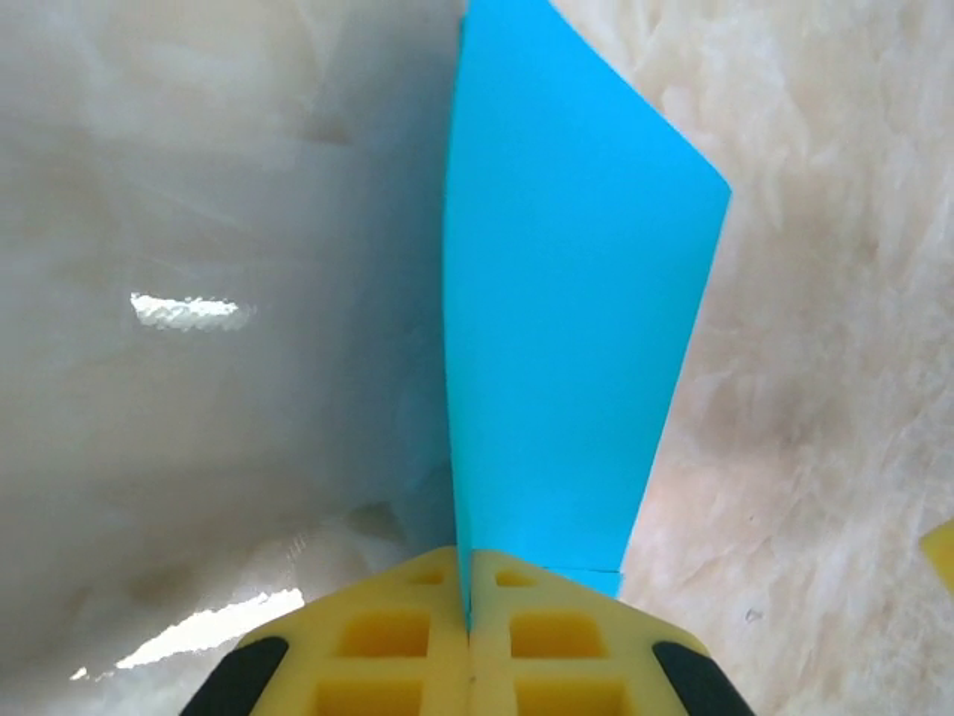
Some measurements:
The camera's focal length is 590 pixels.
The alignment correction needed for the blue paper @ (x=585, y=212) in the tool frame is 2.5 centimeters to the right and 4.5 centimeters up.
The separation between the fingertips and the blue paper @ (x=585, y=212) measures 8.1 centimeters.
